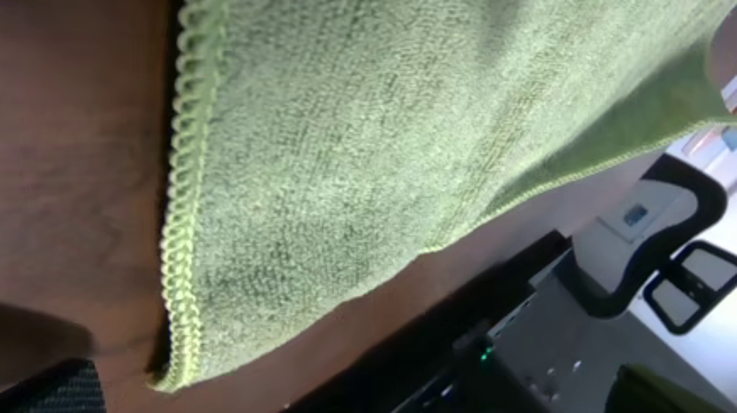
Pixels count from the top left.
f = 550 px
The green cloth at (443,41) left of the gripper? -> No
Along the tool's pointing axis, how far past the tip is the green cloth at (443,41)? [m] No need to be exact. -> 0.03m in the pointing direction.
